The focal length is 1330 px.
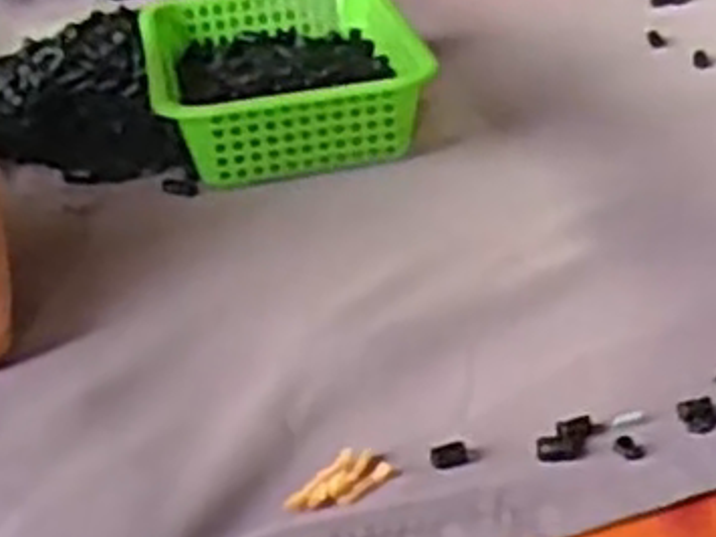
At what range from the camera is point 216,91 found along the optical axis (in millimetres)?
1052

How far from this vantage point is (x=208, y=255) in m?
0.917

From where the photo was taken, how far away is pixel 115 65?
1.159m

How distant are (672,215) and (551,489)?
0.307 metres

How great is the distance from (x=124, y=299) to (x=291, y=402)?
0.578 feet

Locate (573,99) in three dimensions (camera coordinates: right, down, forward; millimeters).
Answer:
(183, -142, 1123)

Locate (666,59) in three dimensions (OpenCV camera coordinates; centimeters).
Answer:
(27.5, -18.5, 117.8)

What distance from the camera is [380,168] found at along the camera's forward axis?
40.05 inches

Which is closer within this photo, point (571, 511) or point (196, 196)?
point (571, 511)

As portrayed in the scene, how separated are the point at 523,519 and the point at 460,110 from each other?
54.1 cm

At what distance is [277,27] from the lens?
1.216m

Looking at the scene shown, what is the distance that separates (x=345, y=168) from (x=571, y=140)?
0.178 metres

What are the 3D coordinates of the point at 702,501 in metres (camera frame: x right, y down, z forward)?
(0.176, 0.119, 0.661)

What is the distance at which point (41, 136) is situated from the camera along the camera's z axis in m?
1.118

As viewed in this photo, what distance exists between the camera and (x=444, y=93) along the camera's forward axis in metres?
1.161

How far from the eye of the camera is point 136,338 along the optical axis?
0.829m

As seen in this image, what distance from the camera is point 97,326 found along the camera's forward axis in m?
0.850

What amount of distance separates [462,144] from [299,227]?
0.183m

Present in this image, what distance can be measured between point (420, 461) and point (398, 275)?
0.179 meters
